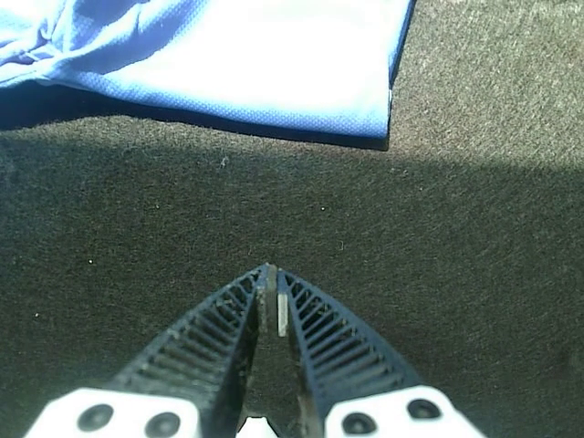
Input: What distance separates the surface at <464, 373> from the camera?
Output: 21.3 centimeters
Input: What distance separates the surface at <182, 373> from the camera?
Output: 8.6 centimeters
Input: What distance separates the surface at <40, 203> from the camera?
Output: 19.2 centimeters
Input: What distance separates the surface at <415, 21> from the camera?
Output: 17.4 centimeters
